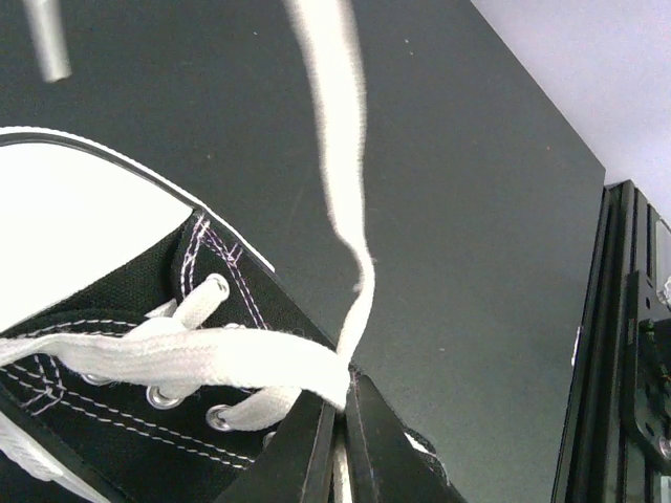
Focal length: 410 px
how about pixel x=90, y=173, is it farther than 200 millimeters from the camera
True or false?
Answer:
False.
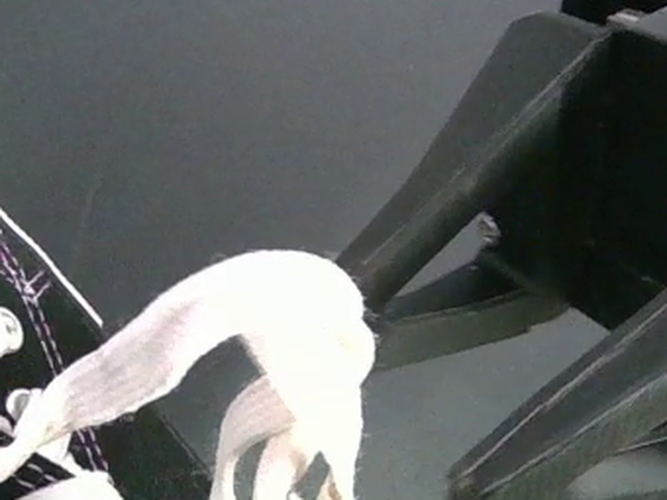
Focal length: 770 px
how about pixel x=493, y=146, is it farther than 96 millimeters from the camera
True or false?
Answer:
True.
